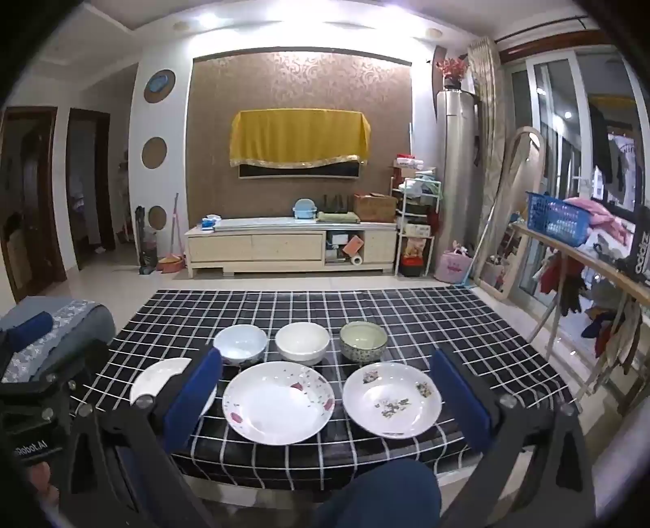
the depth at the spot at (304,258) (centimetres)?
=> 200.0 centimetres
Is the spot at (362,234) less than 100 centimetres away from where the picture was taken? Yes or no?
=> No
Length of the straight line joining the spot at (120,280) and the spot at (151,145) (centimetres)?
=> 135.0 centimetres
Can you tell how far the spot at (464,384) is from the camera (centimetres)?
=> 8.0 centimetres
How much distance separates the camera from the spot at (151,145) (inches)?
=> 67.8 inches
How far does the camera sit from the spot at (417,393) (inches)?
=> 16.2 inches
